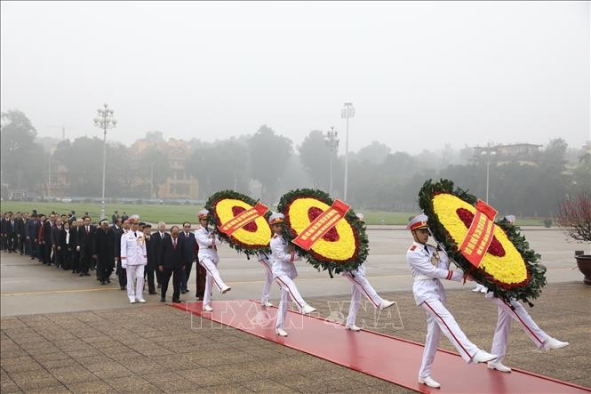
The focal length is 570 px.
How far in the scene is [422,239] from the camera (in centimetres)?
693

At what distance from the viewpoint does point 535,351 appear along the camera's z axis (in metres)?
8.54

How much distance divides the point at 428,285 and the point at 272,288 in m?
8.44

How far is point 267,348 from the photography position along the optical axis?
27.9 feet

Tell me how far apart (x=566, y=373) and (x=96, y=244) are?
1174 cm

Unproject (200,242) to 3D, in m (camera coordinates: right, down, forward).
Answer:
(-1.90, 0.91, 11.48)

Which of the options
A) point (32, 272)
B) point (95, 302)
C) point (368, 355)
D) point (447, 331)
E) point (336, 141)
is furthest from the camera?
point (336, 141)

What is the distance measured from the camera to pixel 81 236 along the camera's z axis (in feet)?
54.0

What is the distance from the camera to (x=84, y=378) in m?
6.80

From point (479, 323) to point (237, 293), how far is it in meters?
5.74

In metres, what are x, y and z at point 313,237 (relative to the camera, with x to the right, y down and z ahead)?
(0.27, 0.61, 8.77)

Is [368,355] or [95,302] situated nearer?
[368,355]

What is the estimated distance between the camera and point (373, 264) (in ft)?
69.8

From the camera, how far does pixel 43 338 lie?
8.66 meters

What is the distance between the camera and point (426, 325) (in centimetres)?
1036

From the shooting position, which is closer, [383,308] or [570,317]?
[383,308]

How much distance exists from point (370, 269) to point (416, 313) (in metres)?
8.03

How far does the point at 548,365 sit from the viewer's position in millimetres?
7738

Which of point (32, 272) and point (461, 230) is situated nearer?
point (461, 230)

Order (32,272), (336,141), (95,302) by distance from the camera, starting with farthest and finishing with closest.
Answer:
(336,141)
(32,272)
(95,302)

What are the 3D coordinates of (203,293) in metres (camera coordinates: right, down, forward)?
(-2.08, 2.18, 13.04)

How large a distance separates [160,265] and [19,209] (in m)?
11.3

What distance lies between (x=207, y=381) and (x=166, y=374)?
1.95 feet
